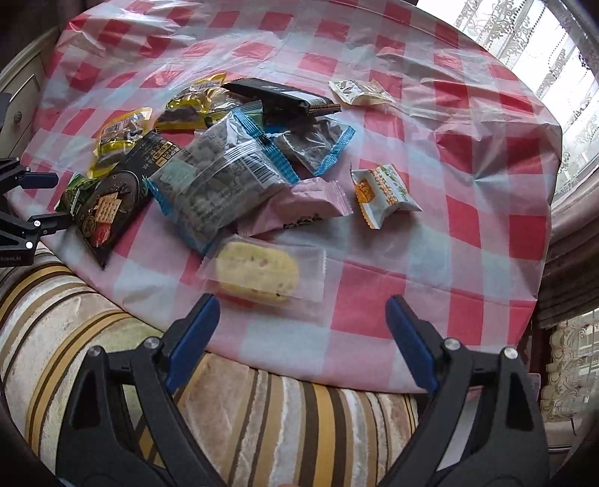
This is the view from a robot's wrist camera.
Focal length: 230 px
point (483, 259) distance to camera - 20.2cm.
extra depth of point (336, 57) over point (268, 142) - 13.9cm.
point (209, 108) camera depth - 20.2cm.
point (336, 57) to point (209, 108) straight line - 25.0cm.
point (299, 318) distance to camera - 15.3cm.
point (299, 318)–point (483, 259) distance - 21.5cm.
